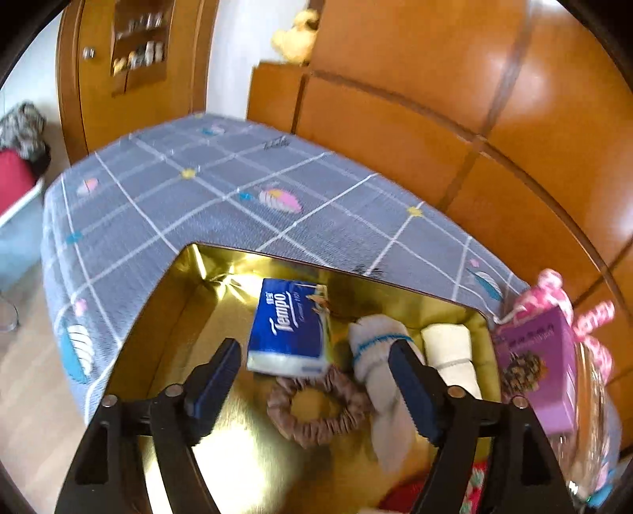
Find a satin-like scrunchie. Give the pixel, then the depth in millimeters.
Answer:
(316, 411), 165 millimeters

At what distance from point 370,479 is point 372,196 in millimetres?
378

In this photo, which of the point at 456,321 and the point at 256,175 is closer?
the point at 456,321

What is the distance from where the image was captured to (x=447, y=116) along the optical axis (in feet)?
1.028

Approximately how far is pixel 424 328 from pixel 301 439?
157 mm

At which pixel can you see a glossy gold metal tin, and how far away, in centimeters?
(221,272), 20.9 centimeters

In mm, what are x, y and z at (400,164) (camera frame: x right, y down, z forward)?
(171, -222, 426)

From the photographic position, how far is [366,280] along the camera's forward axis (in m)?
0.192

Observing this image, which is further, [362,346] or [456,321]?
[456,321]

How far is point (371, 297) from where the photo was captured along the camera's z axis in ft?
0.668

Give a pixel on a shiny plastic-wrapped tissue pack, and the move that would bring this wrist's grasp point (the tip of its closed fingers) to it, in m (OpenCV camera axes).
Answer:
(288,328), offset (-0.017, 0.000, 0.025)

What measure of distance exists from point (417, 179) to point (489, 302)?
27.5 cm

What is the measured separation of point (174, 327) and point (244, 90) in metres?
1.508

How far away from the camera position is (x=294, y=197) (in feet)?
1.091

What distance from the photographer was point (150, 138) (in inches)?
16.09

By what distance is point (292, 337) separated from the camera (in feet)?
0.499

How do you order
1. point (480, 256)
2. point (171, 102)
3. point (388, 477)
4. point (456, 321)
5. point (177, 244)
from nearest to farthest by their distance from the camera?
point (388, 477)
point (456, 321)
point (177, 244)
point (480, 256)
point (171, 102)

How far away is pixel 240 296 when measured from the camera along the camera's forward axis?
21.6cm

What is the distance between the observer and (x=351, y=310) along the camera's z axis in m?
0.217

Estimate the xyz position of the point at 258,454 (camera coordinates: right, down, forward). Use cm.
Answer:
(-4.0, 12.8, 13.6)
